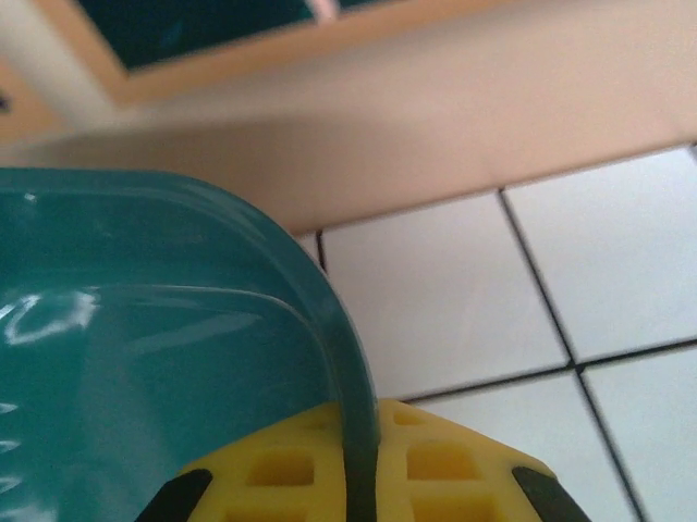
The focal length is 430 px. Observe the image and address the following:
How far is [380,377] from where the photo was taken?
191 millimetres

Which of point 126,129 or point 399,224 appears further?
point 399,224

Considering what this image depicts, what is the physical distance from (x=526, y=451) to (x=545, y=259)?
3.45 inches

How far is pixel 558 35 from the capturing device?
0.515 feet

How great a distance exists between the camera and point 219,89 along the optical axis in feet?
0.509

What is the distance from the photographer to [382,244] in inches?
8.82

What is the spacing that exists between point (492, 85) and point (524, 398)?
0.128 metres

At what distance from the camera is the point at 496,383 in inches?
7.13

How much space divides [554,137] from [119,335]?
20.6 cm

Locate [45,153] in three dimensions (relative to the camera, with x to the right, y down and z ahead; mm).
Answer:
(-119, -44, 167)

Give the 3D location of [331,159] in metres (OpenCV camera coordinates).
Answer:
(-0.007, -0.048, 0.193)

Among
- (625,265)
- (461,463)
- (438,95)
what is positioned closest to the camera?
(461,463)

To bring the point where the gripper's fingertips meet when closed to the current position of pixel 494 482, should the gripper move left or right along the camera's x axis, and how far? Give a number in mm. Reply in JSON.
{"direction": "right", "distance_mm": 18}

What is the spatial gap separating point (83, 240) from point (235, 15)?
0.085 m

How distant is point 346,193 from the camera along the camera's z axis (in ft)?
0.700

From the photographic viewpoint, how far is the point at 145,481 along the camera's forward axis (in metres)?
0.154

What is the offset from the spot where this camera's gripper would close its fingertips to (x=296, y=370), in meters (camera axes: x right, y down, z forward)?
(-0.019, 0.000, 0.050)

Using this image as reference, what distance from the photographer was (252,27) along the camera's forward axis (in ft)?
0.454

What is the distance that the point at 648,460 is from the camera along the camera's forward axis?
0.517 ft

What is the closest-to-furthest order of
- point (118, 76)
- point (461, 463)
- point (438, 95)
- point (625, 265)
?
point (461, 463) < point (118, 76) < point (438, 95) < point (625, 265)

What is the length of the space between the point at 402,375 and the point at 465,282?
2.13 inches

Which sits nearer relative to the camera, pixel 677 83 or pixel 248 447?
pixel 248 447

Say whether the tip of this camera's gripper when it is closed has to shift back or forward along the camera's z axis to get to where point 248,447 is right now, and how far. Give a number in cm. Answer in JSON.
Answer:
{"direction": "back", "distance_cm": 2.3}

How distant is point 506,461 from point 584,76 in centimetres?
17.1

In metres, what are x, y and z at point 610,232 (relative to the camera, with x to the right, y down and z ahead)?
(0.125, -0.016, 0.203)

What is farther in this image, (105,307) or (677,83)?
(677,83)

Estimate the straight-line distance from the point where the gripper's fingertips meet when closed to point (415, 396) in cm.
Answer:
9.7
